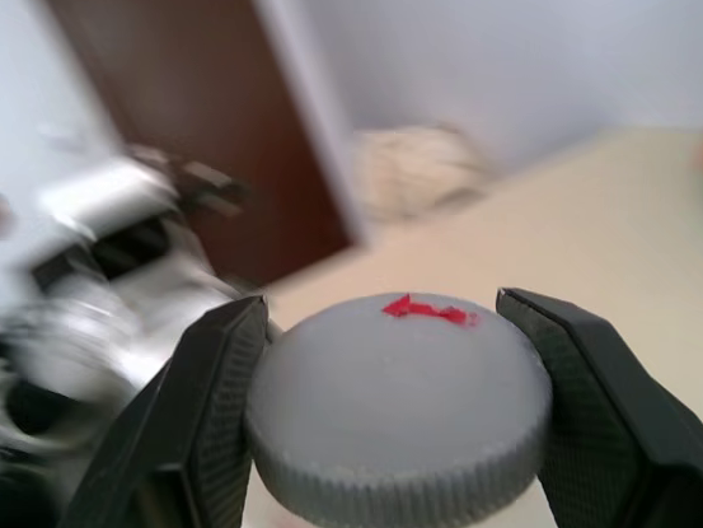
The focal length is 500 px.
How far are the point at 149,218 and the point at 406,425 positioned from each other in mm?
169

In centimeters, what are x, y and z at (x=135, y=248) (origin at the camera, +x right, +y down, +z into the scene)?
(-9.1, -0.6, 20.8)

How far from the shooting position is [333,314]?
9.6 centimetres

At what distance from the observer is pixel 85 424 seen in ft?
1.02

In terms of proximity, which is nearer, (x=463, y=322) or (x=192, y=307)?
(x=463, y=322)

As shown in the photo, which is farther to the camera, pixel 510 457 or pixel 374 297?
pixel 374 297

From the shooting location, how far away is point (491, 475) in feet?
0.21

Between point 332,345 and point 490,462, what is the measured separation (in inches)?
1.31

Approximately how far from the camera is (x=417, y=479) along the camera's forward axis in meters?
0.06

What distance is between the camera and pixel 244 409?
7.8cm

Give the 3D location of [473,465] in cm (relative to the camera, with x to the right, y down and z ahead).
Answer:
(1.5, 2.5, 6.3)

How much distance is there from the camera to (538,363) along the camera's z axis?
0.259 feet

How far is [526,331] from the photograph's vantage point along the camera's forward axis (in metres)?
0.09

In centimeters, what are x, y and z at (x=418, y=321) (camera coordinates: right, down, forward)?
(1.2, 1.0, 8.9)

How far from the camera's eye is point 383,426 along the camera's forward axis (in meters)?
0.07

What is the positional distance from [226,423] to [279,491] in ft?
0.04

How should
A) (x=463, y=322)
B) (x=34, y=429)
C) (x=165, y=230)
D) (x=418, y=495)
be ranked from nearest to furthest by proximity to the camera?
(x=418, y=495)
(x=463, y=322)
(x=165, y=230)
(x=34, y=429)

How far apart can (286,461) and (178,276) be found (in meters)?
0.18

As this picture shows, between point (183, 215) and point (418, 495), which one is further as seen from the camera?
point (183, 215)

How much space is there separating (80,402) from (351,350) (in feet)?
0.93

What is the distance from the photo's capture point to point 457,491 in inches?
2.45

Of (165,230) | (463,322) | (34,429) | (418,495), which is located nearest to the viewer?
(418,495)
